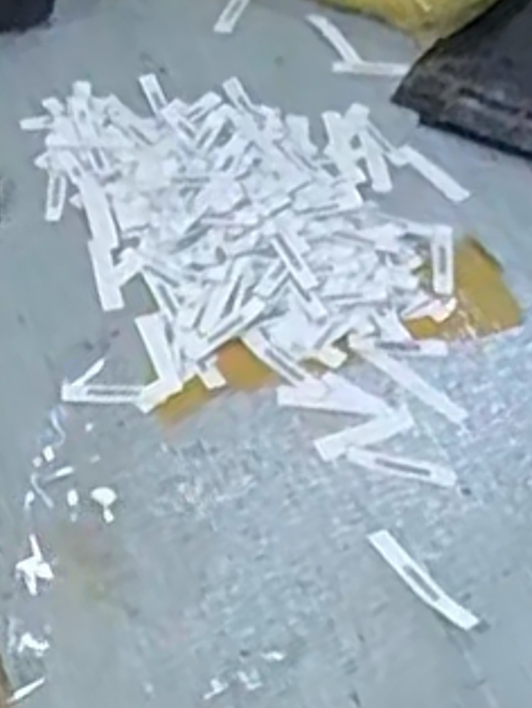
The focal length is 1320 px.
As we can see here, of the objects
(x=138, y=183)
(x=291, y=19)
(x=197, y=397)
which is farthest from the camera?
(x=291, y=19)

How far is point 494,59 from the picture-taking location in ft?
1.979

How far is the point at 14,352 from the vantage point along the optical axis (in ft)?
1.528

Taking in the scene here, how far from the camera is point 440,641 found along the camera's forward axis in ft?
1.372

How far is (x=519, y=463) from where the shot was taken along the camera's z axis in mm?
466

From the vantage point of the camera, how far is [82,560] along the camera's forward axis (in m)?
0.419

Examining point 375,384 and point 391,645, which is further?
point 375,384

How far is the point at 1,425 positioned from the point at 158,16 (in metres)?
0.244

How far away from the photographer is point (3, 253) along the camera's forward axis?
502mm

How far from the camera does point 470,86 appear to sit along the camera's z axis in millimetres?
588

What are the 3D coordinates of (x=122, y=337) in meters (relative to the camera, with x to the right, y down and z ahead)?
(-0.052, -0.006, 0.480)

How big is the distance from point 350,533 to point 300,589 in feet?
0.092

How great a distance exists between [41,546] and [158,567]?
38 mm

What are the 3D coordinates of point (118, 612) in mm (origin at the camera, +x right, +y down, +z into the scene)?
(-46, 80, 411)

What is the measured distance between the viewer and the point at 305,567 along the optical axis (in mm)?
431

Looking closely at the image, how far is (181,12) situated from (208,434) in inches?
9.44

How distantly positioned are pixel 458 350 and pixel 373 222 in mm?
67

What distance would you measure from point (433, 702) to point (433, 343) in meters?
0.141

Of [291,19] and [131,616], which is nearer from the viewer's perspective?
[131,616]

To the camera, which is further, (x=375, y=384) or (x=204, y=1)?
(x=204, y=1)

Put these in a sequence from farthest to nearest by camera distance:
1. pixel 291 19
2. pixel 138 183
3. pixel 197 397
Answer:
1. pixel 291 19
2. pixel 138 183
3. pixel 197 397

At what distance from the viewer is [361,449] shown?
463 millimetres

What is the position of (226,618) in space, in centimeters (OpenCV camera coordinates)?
(-1.3, 8.2, 41.6)
